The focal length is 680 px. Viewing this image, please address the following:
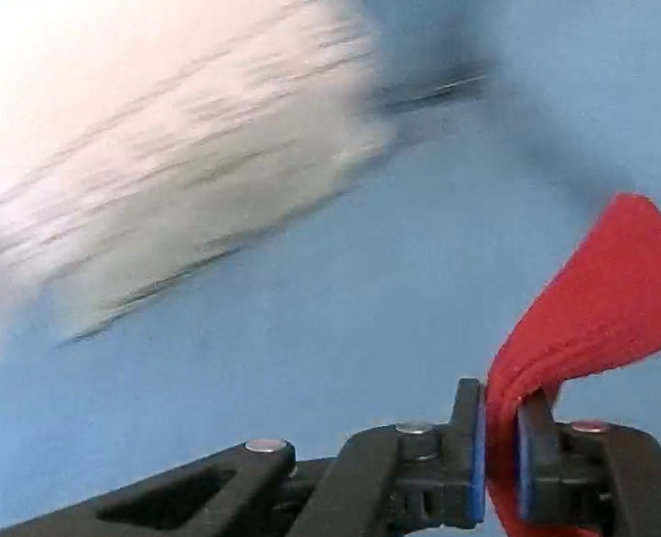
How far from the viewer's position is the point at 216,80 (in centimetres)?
135.8

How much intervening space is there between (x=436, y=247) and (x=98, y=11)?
3.224 feet

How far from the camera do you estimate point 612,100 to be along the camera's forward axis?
476 mm

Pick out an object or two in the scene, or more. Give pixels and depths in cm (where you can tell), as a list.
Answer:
- red garment (604, 294)
- blue bed cover (265, 403): 69.4 cm

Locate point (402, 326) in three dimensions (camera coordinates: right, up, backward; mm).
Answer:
(70, -56, -669)

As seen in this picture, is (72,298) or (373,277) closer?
(373,277)

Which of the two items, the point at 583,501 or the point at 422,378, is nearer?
the point at 583,501

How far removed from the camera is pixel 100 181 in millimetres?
1442

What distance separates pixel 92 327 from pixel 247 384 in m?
0.518

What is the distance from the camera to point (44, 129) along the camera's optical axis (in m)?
1.415

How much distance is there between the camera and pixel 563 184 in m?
0.721

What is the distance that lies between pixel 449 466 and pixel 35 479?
36.27 inches

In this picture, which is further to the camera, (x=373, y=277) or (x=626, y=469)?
(x=373, y=277)

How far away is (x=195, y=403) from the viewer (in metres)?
0.783

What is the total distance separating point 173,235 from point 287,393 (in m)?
0.538

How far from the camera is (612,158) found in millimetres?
492

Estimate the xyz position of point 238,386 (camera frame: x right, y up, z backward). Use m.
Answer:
(-0.107, -0.131, -0.762)

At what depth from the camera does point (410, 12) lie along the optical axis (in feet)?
3.840
